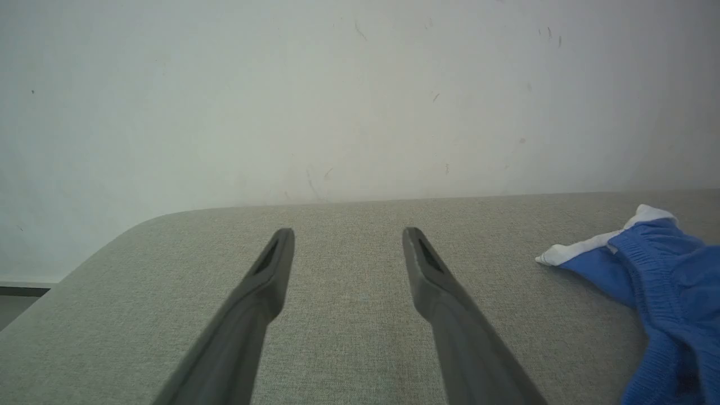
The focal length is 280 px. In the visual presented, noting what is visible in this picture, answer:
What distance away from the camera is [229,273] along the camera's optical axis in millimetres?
294

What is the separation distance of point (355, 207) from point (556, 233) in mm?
238

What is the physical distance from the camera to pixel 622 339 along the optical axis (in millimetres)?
177

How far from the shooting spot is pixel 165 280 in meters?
0.302

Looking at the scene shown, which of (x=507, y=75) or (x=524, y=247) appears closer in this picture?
(x=524, y=247)

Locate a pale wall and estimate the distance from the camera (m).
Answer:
(337,84), 0.442 m

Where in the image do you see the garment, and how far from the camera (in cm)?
(664, 264), 17.0 cm

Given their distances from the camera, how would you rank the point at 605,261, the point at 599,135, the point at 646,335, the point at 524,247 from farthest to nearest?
the point at 599,135 → the point at 524,247 → the point at 605,261 → the point at 646,335

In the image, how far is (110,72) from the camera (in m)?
0.446

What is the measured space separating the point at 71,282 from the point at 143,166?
28.3cm

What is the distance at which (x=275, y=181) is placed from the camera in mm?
559

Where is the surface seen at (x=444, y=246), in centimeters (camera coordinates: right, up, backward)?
(8.9, -5.4, -28.8)

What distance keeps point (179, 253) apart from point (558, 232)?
44.1cm

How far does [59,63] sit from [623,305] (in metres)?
0.812

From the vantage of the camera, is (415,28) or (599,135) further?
(599,135)

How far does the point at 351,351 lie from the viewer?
198 millimetres

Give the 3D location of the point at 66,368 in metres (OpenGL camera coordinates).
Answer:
(-0.253, -0.150, -0.222)

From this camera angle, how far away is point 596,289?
0.701 feet

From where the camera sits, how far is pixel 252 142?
19.98 inches
